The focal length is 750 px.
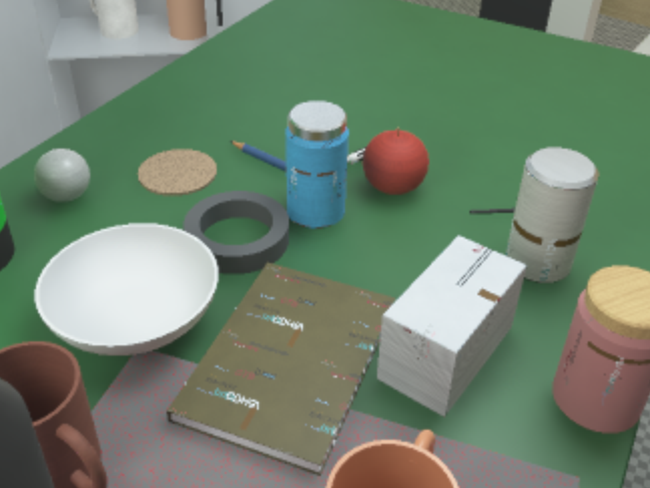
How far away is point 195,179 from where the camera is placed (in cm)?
86.7

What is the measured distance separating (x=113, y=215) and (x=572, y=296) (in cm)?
48.6

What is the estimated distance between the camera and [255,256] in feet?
2.434

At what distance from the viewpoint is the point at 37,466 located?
333 mm

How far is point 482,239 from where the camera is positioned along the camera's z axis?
800 millimetres

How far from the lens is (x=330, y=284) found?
719 millimetres

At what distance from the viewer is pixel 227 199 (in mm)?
805

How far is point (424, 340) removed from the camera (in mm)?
588

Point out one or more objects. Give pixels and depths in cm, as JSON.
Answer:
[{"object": "jar", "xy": [616, 348], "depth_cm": 55.1}, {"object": "bowl", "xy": [127, 288], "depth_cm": 72.3}]

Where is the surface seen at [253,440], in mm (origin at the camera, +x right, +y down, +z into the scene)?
(-55, 150, 583)

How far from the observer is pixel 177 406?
0.606m

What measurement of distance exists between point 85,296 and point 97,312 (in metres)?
0.022

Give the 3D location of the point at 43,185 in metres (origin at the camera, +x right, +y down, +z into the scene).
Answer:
(-0.301, -0.062, 0.801)
